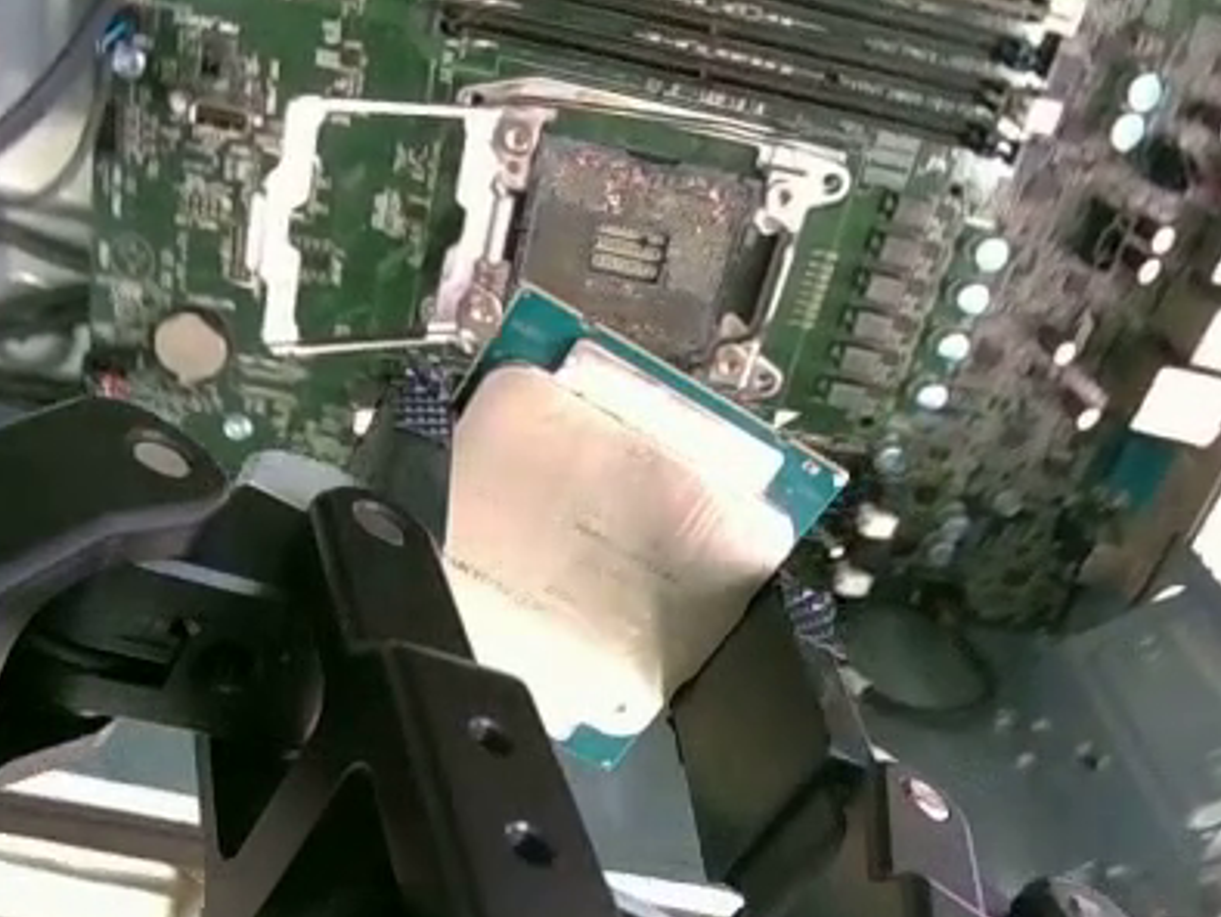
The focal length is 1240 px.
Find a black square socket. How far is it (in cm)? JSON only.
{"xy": [636, 227], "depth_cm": 32.4}
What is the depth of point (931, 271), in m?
0.327
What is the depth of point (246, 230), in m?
0.331
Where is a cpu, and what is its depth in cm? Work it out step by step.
Position in the image: (605, 534)
Edge pixels: (450, 450), (731, 626)
Size in the image = √((731 - 450)² + (626 - 450)²) = 332 px
Real size ≈ 4.1 cm
Depth = focal length × real size / size in the image = 1240 × 4.1 / 332 = 15.3 cm
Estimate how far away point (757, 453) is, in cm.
14.2
